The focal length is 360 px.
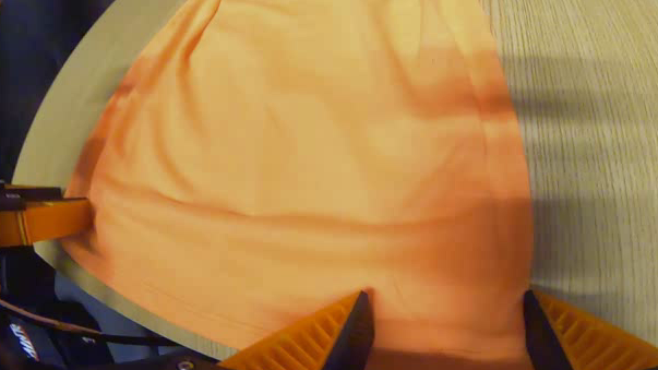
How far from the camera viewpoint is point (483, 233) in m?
0.132

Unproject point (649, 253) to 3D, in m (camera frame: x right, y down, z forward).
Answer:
(0.132, 0.039, 0.101)

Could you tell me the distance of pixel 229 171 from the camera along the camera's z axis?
186mm

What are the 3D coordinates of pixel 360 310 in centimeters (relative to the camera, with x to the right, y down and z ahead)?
(0.9, 5.4, 12.6)

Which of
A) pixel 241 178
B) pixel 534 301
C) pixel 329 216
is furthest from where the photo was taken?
pixel 241 178

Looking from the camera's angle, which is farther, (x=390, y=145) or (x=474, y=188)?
(x=390, y=145)

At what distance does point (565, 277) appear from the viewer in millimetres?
115

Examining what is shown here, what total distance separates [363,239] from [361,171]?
35 mm

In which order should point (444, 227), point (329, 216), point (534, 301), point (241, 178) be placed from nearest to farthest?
1. point (534, 301)
2. point (444, 227)
3. point (329, 216)
4. point (241, 178)

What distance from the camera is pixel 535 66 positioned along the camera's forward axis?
15.5cm

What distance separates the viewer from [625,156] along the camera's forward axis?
119 millimetres

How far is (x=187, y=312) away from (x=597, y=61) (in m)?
0.277

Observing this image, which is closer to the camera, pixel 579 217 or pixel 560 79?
pixel 579 217

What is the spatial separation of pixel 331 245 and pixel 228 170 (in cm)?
7.5

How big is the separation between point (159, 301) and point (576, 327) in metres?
0.204

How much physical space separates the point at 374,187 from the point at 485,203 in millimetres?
49

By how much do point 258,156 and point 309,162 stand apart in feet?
0.102

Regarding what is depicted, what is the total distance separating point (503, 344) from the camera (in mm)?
113

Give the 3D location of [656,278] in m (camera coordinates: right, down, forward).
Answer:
(0.133, 0.052, 0.096)

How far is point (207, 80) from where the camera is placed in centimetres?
22.6

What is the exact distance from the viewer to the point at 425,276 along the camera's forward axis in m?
0.133

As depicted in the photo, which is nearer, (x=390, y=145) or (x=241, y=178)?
(x=390, y=145)

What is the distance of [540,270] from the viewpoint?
0.395 feet
